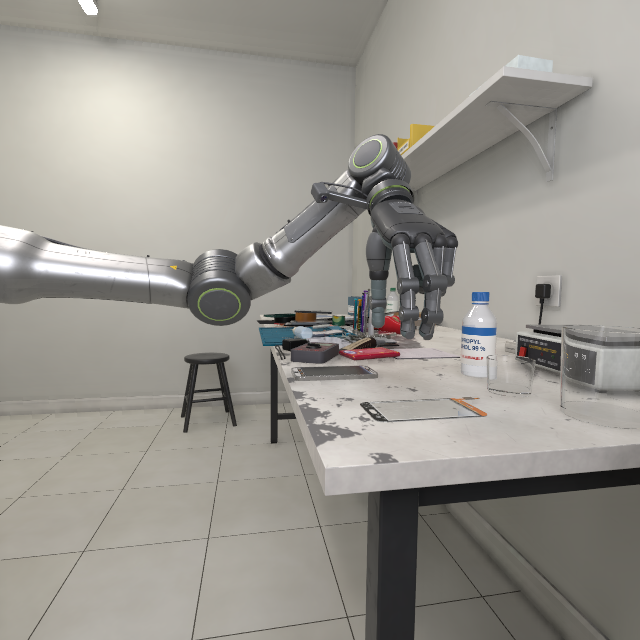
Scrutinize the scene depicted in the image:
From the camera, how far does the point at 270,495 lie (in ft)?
5.466

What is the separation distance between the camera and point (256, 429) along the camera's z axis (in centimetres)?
244.8

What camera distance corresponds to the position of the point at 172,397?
2858 mm

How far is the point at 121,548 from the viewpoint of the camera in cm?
131.8

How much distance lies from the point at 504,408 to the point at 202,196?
9.036ft

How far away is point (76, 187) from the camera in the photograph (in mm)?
2642

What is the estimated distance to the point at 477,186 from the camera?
1.380 m

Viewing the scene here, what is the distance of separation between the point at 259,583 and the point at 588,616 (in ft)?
2.880

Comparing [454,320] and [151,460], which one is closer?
[454,320]

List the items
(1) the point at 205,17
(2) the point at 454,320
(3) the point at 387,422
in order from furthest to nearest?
1. (1) the point at 205,17
2. (2) the point at 454,320
3. (3) the point at 387,422

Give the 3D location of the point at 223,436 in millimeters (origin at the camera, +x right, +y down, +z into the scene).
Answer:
(-588, 710, 2326)

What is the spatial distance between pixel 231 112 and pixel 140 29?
0.725m

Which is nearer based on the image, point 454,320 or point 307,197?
point 454,320

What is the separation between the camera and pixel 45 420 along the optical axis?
8.445 ft

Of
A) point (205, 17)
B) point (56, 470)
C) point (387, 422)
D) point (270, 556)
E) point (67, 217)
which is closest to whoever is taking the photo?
point (387, 422)

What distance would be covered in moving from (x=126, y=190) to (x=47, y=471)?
6.090ft

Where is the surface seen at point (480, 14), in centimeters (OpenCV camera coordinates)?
(57.1, -108.6, 135.8)

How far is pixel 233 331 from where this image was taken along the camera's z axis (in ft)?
9.564

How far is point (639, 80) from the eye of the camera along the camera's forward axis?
0.808m

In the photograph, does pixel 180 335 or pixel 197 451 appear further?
pixel 180 335

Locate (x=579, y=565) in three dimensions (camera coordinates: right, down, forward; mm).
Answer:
(653, 618, 960)

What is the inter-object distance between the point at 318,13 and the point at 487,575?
117.64 inches

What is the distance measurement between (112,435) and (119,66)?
247.3cm
